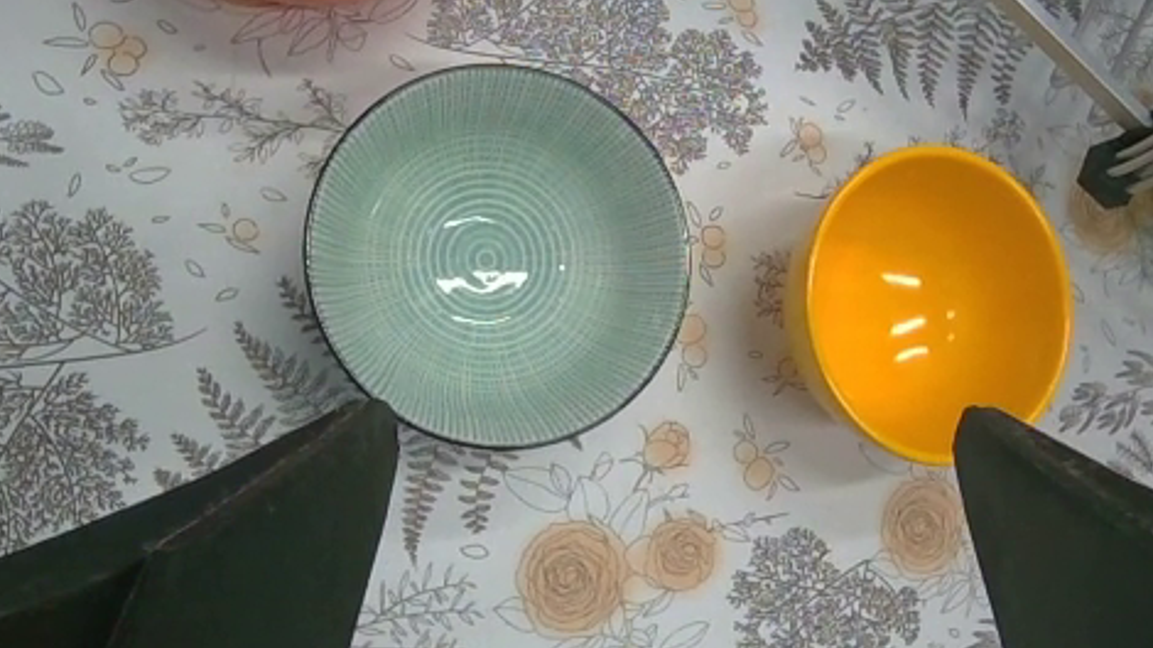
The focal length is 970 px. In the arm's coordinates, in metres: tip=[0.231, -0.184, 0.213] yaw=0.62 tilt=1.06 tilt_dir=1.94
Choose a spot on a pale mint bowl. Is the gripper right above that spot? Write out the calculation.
Pale mint bowl: at (496, 261)
Spot straight below the gripper: (485, 434)
Gap right in the image ~ 0.010 m
Gap up in the image ~ 0.058 m
Image right, in the arm's axes = (cos(yaw), sin(yaw)) = (cos(0.62), sin(0.62)) = (0.814, 0.581)
Image up, in the arm's axes = (-sin(yaw), cos(yaw)) = (-0.581, 0.814)
Move = gap right * image right + gap up * image up = 0.010 * (0.814, 0.581) + 0.058 * (-0.581, 0.814) = (-0.026, 0.053) m
Goal = tip + move = (0.231, -0.184) + (-0.026, 0.053) = (0.205, -0.131) m
Distance to move = sqrt((-0.026)**2 + 0.053**2) = 0.059 m
Lined up (within 0.02 m)? 0.059 >= 0.02, so no
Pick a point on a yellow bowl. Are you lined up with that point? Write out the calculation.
Yellow bowl: at (928, 303)
Spot straight below the gripper: (485, 434)
Gap right in the image ~ 0.179 m
Gap up in the image ~ 0.053 m
Image right, in the arm's axes = (cos(yaw), sin(yaw)) = (cos(0.62), sin(0.62)) = (0.814, 0.581)
Image up, in the arm's axes = (-sin(yaw), cos(yaw)) = (-0.581, 0.814)
Move = gap right * image right + gap up * image up = 0.179 * (0.814, 0.581) + 0.053 * (-0.581, 0.814) = (0.115, 0.147) m
Goal = tip + move = (0.231, -0.184) + (0.115, 0.147) = (0.346, -0.037) m
Distance to move = sqrt(0.115**2 + 0.147**2) = 0.187 m
Lined up (within 0.02 m)? 0.187 >= 0.02, so no
